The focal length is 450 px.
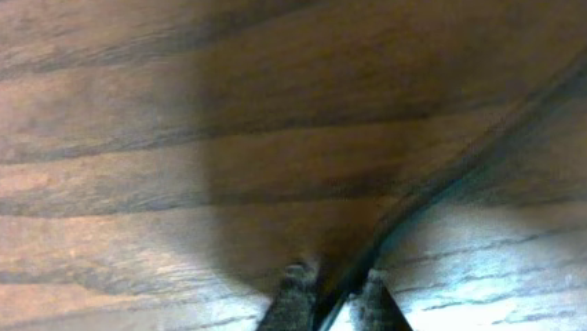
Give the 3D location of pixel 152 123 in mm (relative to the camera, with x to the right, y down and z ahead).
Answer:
(-29, -9, 95)

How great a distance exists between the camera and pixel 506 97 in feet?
0.26

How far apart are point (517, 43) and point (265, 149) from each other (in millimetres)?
52

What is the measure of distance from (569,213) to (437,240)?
0.085ft

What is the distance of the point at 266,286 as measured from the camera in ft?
0.33

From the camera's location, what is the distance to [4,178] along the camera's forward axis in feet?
0.35

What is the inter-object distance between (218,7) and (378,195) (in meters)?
0.05

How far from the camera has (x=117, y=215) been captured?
4.07 inches

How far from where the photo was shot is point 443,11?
78mm

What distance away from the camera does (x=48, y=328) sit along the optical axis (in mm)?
117

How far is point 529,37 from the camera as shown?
7.6 centimetres

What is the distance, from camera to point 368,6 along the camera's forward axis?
80mm

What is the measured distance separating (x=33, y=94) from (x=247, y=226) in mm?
54

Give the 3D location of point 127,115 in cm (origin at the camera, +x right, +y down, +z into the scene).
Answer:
(-3.4, -1.1, 9.6)

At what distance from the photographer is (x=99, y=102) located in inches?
3.79

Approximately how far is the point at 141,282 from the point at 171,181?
0.03m

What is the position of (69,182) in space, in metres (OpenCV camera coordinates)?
(-0.050, 0.004, 0.103)

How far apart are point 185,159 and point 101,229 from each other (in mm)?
28
